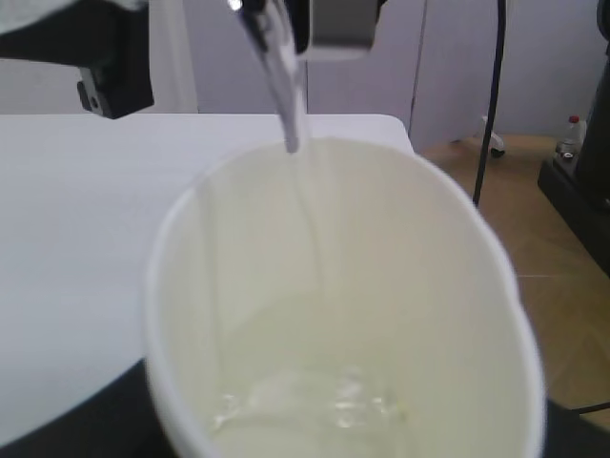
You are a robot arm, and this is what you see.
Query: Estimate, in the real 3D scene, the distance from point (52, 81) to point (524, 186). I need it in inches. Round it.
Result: About 81 in
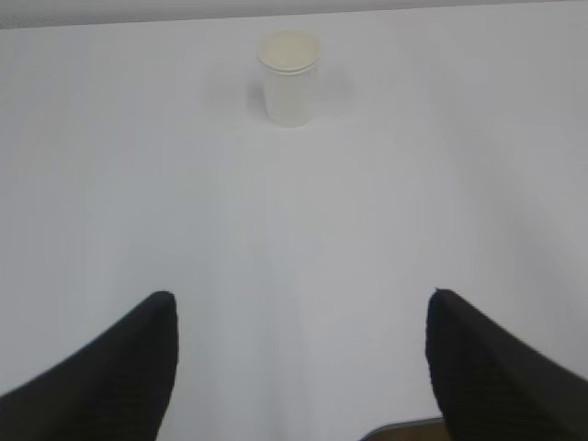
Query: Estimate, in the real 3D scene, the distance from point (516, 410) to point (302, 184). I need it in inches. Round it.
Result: About 15 in
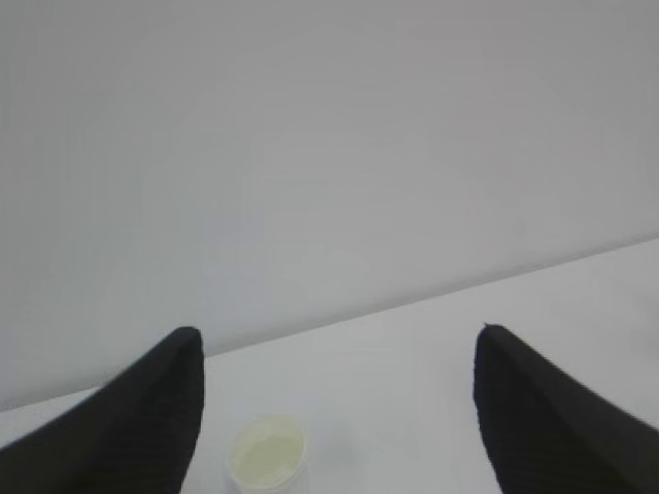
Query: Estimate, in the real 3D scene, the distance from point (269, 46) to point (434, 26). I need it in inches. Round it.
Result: About 7 in
